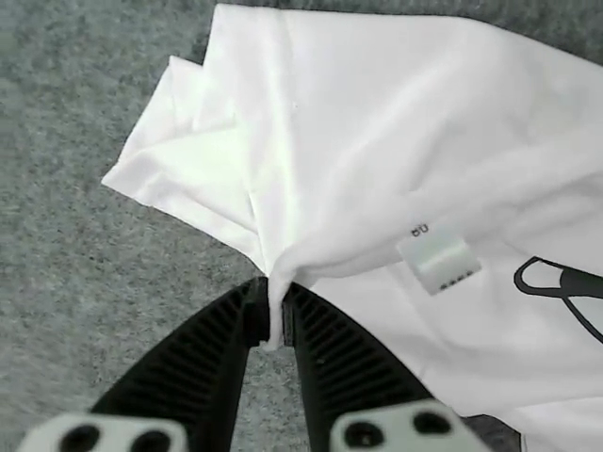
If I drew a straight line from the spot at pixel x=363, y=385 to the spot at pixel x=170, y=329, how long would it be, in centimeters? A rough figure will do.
13 cm

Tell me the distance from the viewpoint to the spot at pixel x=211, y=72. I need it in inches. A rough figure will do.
6 in

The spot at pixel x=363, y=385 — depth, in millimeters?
86 mm

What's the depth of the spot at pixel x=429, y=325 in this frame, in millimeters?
169 mm

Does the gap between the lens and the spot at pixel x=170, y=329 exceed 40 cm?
No

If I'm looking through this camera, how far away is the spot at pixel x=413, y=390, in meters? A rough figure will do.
0.08 m

